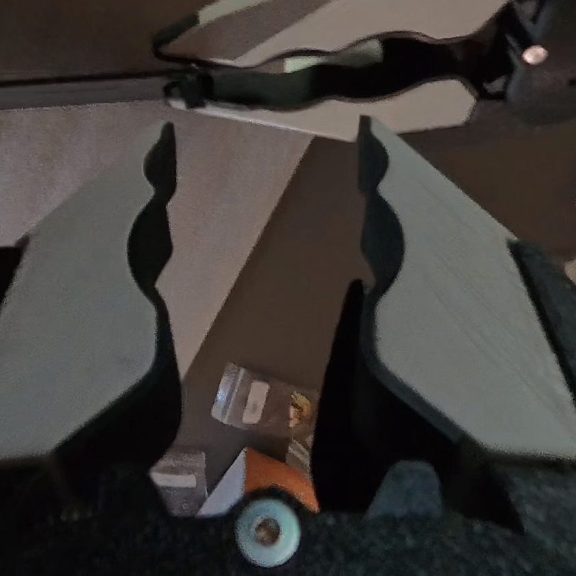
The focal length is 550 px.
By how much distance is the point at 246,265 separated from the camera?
31.8 centimetres

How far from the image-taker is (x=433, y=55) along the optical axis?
6.60 inches

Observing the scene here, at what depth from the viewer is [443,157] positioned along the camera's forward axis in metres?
0.289

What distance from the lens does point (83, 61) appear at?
257 millimetres

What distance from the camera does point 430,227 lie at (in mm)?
97

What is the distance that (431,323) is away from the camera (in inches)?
3.17

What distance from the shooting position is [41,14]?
9.68 inches

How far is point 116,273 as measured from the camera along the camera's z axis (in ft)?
0.285
